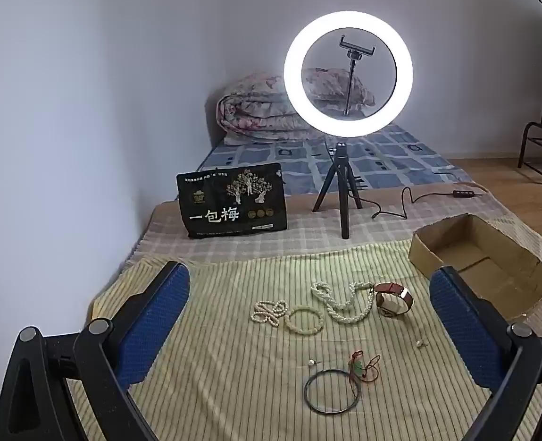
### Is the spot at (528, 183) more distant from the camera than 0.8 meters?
yes

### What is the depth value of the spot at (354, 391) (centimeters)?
31.5 centimeters

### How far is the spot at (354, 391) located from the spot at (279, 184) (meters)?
0.440 meters

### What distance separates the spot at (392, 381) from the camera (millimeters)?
313 millimeters

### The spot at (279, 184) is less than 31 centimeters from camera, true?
no

